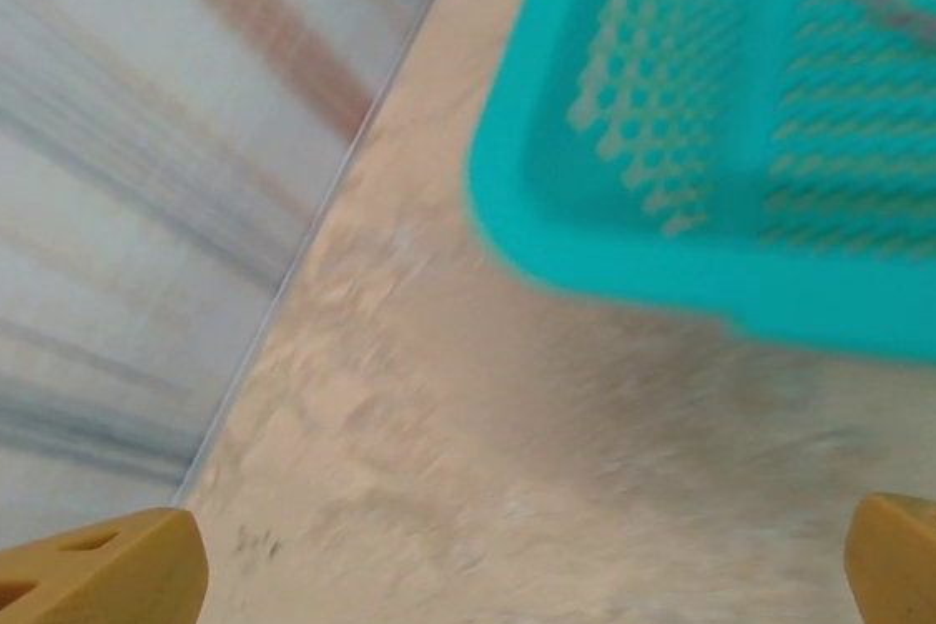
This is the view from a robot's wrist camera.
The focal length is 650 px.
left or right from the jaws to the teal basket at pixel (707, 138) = Right
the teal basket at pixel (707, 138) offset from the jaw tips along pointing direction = 152 mm
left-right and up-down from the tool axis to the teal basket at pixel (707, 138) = Right by 64 mm, then up by 23 mm
